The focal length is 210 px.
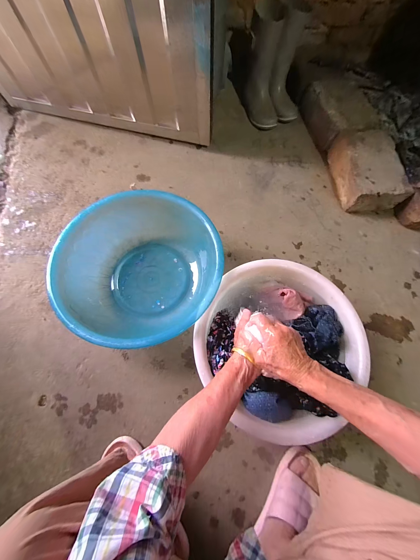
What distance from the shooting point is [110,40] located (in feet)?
1.819

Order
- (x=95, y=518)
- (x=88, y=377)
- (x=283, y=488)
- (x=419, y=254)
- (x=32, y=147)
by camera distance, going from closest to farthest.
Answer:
(x=95, y=518) → (x=283, y=488) → (x=88, y=377) → (x=419, y=254) → (x=32, y=147)

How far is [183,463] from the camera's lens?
25.9 centimetres

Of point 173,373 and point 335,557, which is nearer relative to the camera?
point 335,557

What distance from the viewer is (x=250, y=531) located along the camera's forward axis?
312 mm

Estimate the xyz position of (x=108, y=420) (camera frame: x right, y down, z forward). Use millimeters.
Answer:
(-239, 332, 488)

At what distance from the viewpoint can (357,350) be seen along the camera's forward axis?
1.472ft

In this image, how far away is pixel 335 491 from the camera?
0.354 meters

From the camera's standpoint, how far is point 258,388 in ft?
1.393

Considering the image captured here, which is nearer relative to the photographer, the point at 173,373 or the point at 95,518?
the point at 95,518

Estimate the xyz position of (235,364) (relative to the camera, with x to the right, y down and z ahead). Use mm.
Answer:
(44, 144, 353)

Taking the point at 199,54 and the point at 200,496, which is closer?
the point at 200,496

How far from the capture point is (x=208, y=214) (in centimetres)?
67.4

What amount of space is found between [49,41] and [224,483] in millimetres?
1247

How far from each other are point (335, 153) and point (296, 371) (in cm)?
79.2

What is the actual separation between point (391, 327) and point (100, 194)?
3.176ft

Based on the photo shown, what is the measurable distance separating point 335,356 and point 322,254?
32.4 cm

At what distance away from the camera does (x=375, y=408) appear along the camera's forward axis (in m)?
0.257

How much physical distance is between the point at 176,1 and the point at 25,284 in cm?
76.9

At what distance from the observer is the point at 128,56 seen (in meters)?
0.582

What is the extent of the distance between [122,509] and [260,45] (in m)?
1.143

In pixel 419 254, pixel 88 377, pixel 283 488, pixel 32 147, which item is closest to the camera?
pixel 283 488

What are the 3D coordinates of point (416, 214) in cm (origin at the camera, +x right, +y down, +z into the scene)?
(65.3, -20.7, 65.7)
